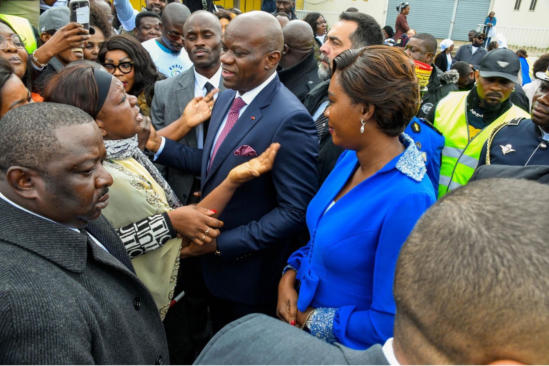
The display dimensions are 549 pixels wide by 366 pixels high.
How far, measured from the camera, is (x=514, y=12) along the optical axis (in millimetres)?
21875

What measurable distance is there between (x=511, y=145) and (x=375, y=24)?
5.23 feet

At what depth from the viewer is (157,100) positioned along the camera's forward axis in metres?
3.55

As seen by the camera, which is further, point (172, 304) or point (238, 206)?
point (172, 304)

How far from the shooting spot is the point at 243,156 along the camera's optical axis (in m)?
2.42

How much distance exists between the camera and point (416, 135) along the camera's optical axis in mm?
3119

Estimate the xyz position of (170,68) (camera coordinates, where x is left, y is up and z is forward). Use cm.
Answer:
(133, 148, 500)

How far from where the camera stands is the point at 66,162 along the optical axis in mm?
1426

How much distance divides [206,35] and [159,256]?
2489 millimetres

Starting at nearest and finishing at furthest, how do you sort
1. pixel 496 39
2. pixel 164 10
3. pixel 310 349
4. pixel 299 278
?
1. pixel 310 349
2. pixel 299 278
3. pixel 164 10
4. pixel 496 39

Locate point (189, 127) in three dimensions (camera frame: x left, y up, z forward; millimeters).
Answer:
(706, 456, 3219)

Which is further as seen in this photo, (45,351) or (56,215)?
(56,215)

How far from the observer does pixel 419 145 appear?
306cm

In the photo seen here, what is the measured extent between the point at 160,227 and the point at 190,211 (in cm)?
22

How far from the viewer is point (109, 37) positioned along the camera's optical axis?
12.7 ft

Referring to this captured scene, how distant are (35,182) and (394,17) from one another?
26.1m

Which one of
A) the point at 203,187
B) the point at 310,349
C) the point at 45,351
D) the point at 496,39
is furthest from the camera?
the point at 496,39

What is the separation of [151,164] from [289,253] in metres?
1.12

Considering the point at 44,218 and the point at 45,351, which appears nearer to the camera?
the point at 45,351

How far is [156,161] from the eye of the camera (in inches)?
120

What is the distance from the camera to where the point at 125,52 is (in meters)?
3.60

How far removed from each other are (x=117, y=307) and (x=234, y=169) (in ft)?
3.31

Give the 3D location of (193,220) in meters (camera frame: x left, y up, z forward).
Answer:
(0.46, -0.22, 2.23)
